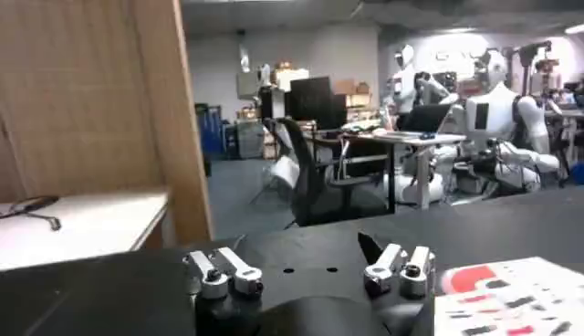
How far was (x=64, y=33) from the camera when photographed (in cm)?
112.3

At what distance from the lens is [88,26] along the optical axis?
3.719 ft

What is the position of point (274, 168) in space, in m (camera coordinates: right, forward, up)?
(-0.181, 3.484, -0.003)

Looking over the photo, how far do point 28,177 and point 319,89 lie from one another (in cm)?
188.3

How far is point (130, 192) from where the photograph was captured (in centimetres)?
115.2

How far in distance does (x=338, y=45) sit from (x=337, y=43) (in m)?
0.047

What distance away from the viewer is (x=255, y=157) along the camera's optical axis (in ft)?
20.849

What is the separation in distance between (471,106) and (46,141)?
2.276m

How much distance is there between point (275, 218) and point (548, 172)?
2156mm

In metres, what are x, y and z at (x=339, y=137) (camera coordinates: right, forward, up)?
(0.393, 2.366, 0.241)

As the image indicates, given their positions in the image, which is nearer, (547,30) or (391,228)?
(391,228)

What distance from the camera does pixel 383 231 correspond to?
0.572 meters

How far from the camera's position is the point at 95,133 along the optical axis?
1.219 meters

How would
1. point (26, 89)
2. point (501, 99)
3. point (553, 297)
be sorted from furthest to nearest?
point (501, 99) → point (26, 89) → point (553, 297)

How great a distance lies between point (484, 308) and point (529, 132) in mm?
1785

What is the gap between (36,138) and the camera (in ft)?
3.858

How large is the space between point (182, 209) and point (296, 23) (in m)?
6.587

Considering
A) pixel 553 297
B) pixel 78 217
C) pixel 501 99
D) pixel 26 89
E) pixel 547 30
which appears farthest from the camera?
pixel 547 30

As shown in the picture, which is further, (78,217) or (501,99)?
(501,99)

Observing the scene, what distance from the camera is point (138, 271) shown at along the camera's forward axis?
50.8cm

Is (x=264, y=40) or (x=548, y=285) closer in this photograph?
(x=548, y=285)

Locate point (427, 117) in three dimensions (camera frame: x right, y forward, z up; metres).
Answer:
(0.902, 1.967, 0.333)

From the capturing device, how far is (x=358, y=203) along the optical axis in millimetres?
1707
